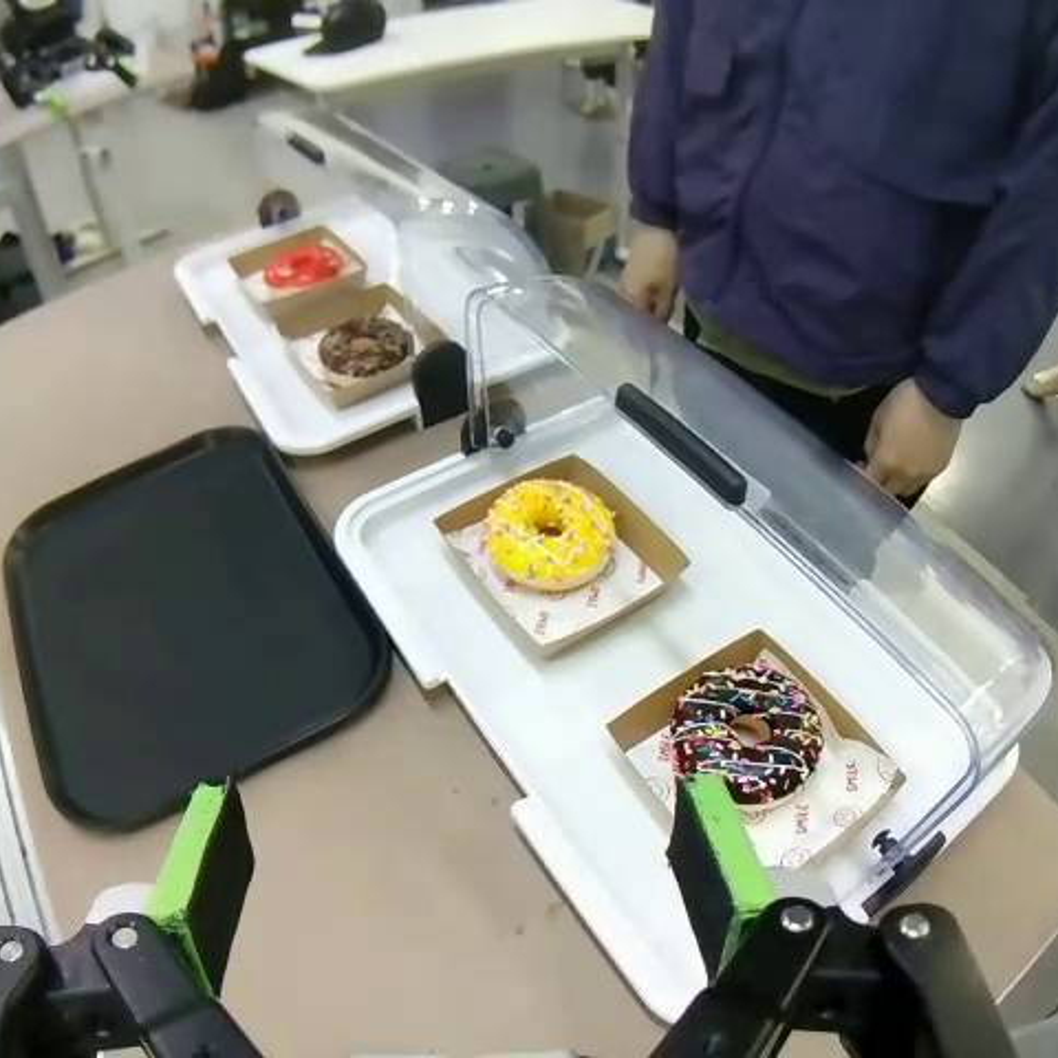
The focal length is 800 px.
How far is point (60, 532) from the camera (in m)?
0.67
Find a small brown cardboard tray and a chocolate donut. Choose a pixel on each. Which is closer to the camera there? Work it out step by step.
Small brown cardboard tray: at (549, 622), depth ≈ 54.0 cm
Chocolate donut: at (364, 347), depth ≈ 75.0 cm
Compare the depths: 54.0 < 75.0
Answer: small brown cardboard tray
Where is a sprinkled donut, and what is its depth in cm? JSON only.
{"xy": [761, 699], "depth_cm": 46.5}
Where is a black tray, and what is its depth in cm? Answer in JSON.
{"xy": [197, 638], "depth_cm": 58.1}
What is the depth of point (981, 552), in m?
1.67
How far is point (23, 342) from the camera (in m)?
0.91
